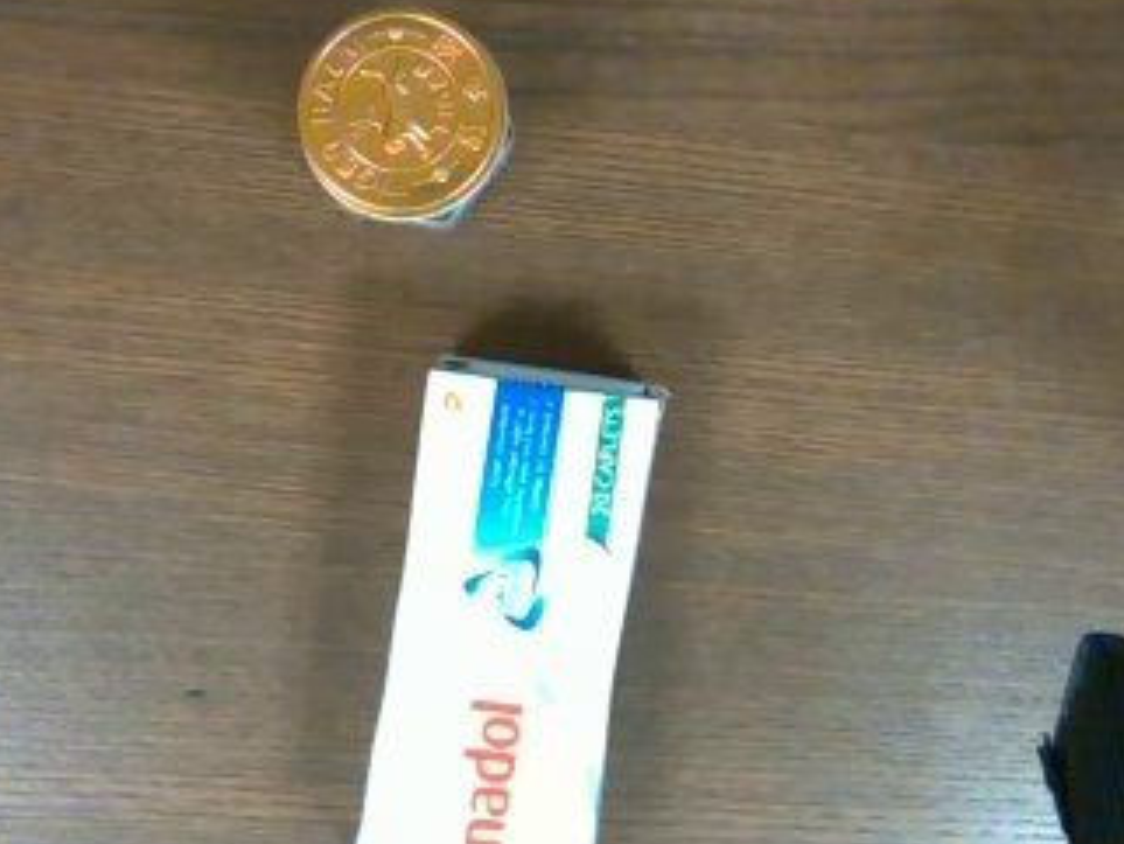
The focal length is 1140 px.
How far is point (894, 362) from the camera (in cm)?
26.8
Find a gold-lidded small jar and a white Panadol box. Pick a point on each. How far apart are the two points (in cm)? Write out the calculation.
Gold-lidded small jar: pixel (400, 99), depth: about 21.3 cm
White Panadol box: pixel (481, 821), depth: about 23.1 cm
Offset across the image: about 14.5 cm
Depth offset = 23.1 - 21.3 = 1.8 cm
Total distance = sqrt(offset across the image^2 + depth offset^2) = sqrt(14.5^2 + 1.8^2) = 14.6 cm
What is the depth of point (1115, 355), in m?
0.269
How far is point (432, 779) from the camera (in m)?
0.231
